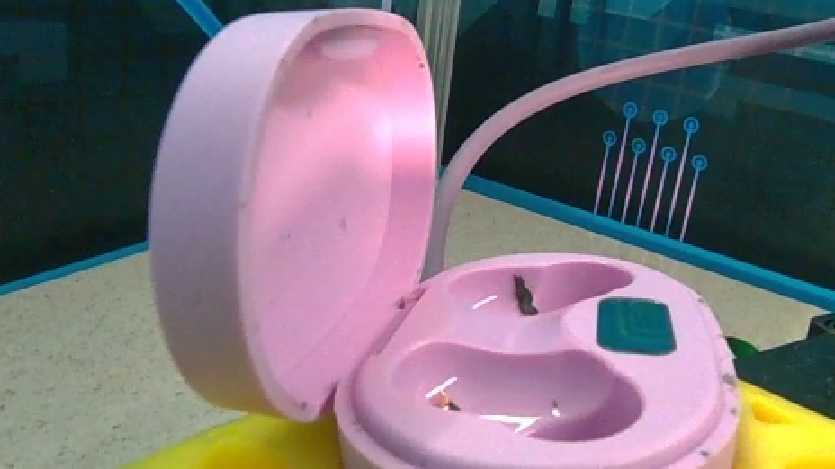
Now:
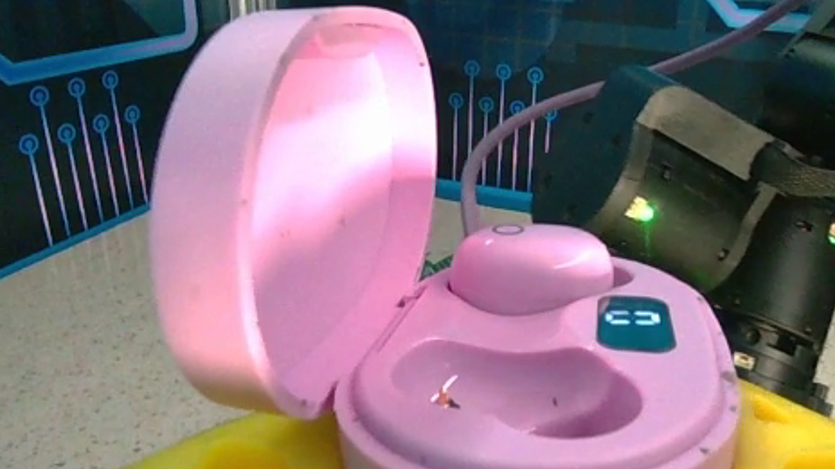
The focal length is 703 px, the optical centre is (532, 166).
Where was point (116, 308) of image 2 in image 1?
hidden
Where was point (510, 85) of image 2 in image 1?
[664, 131]
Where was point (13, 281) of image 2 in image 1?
hidden
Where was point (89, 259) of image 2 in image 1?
hidden
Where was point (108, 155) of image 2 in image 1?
hidden
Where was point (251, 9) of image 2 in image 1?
[435, 28]
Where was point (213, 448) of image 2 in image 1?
on the gripper
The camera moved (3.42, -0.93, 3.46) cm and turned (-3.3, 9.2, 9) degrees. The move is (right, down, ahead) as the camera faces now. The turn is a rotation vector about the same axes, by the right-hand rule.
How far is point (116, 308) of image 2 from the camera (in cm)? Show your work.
In image 1: hidden, so can't triangulate
Depth by eye ≈ 51.9 cm
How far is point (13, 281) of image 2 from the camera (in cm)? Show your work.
In image 1: hidden, so can't triangulate
Depth by eye ≈ 54.9 cm
